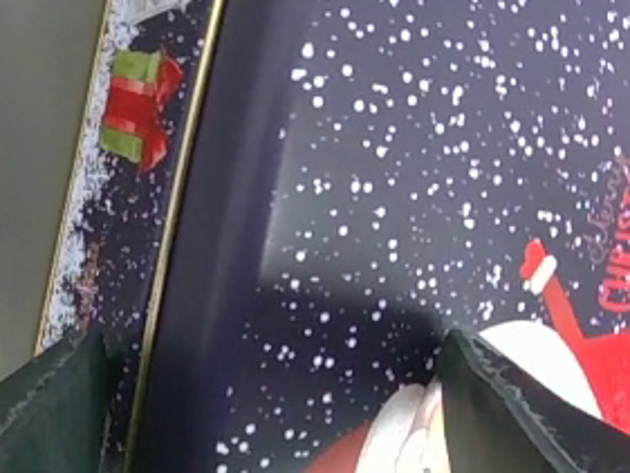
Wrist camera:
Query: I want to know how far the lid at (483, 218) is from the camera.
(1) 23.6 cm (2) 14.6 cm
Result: 2
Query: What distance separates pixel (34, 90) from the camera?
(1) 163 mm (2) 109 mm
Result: 1
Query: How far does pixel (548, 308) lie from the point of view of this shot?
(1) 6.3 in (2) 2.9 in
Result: 1
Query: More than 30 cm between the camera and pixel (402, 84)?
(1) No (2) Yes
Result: 1
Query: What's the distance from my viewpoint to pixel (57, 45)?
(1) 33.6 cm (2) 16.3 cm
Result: 2
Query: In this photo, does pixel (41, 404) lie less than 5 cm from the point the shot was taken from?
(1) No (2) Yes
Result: 1
